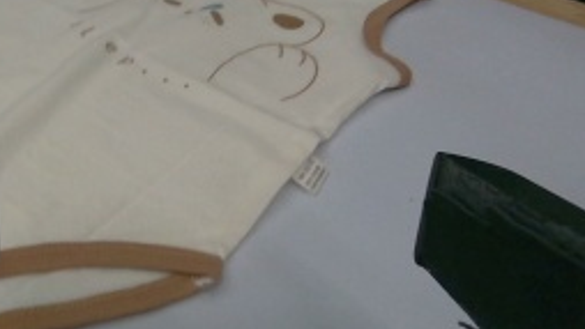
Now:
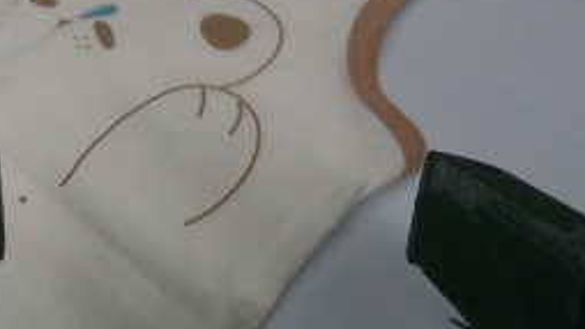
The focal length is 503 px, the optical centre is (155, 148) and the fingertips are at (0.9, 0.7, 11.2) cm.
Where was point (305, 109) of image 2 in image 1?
[341, 56]
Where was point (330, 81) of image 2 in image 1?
[354, 45]
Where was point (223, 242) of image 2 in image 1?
[303, 107]
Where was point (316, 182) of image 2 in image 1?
[352, 84]
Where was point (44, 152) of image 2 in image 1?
[194, 66]
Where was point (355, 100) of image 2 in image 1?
[370, 53]
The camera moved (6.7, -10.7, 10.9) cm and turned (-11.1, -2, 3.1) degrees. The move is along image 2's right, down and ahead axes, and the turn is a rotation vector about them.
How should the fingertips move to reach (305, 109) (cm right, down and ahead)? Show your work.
Same point in image 1: (341, 56)
Lens distortion: small
With the camera's turn undone = (341, 56) rotated by (11.1, 2, -3.1) degrees = (365, -63)
Disparity in y = -63 − 109 = -172 px
Pixels from centre = -63 − 148 = -211 px
Depth = (focal length × move down − pixels from centre × move ahead) / disparity = (503 × (-10.7) − (-211) × 10.9) / (-172) = (-5382.1 − (-2299.9)) / (-172) = -3082.2 / (-172) = 17.9 cm
Right of the camera = (x − centre x) × depth / focal length = (305 − 155) × 17.9 / 503 = 5.3 cm
Down from the camera = (y − centre y) × depth / focal length = (109 − 148) × 17.9 / 503 = -1.4 cm
Offset = (right, down, depth) − fingertips = (5.3, -1.4, 17.9) − (0.9, 0.7, 11.2) = (4.4, -2.1, 6.7) cm
Between the fingers? no
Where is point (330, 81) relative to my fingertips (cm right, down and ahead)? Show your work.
Same point in image 1: (354, 45)
Lens distortion: small
With the camera's turn undone = (354, 45) rotated by (11.1, 2, -3.1) degrees = (379, -77)
Disparity in y = -77 − 81 = -158 px
Pixels from centre = -77 − 148 = -225 px
Depth = (focal length × move down − pixels from centre × move ahead) / disparity = (503 × (-10.7) − (-225) × 10.9) / (-158) = (-5382.1 − (-2452.5)) / (-158) = -2929.6 / (-158) = 18.5 cm
Right of the camera = (x − centre x) × depth / focal length = (330 − 155) × 18.5 / 503 = 6.4 cm
Down from the camera = (y − centre y) × depth / focal length = (81 − 148) × 18.5 / 503 = -2.5 cm
Offset = (right, down, depth) − fingertips = (6.4, -2.5, 18.5) − (0.9, 0.7, 11.2) = (5.5, -3.2, 7.3) cm
Between the fingers? no
